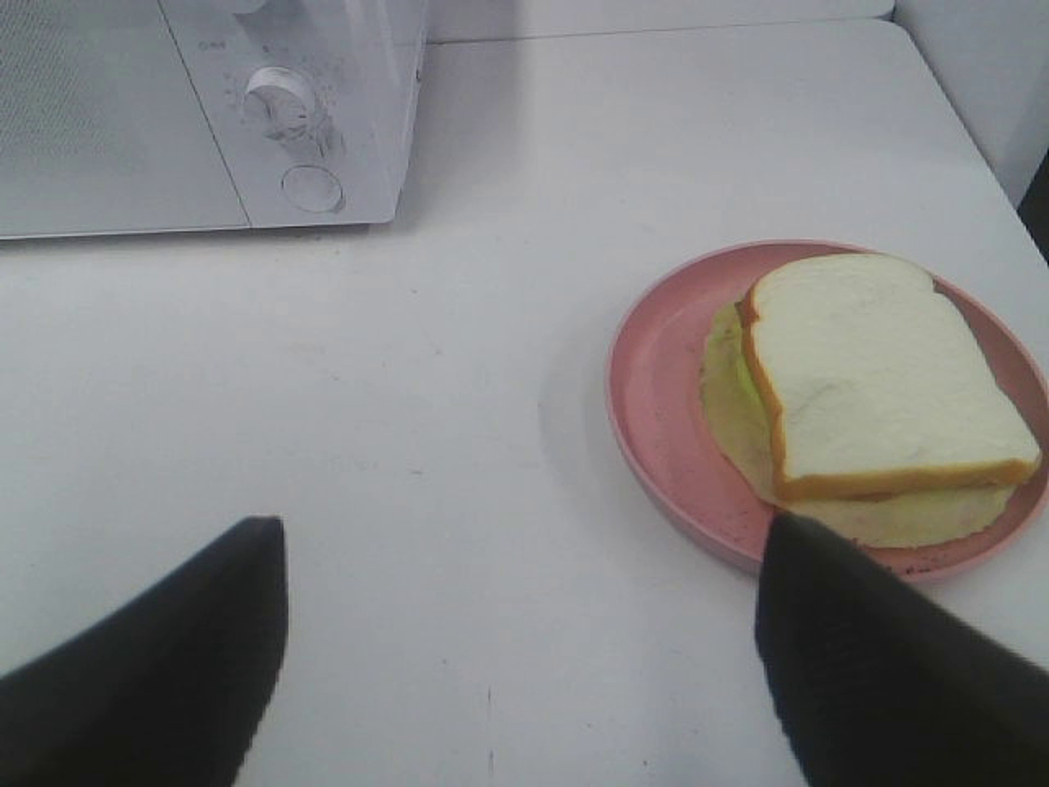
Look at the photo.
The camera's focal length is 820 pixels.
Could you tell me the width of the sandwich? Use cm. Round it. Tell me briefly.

Something like 13 cm.

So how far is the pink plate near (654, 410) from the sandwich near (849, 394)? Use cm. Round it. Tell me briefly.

Best guess: 10 cm.

